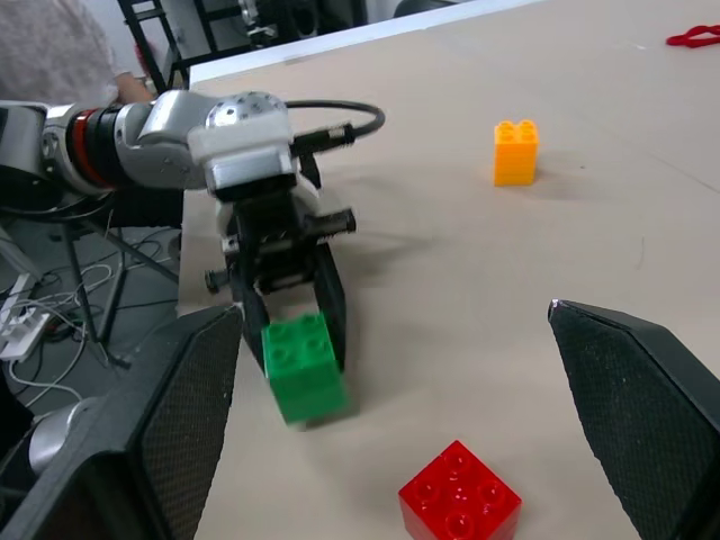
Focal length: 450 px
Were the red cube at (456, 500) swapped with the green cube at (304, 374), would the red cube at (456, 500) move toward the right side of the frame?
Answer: no
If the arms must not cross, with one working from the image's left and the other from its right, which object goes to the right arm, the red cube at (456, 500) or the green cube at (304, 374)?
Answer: the red cube
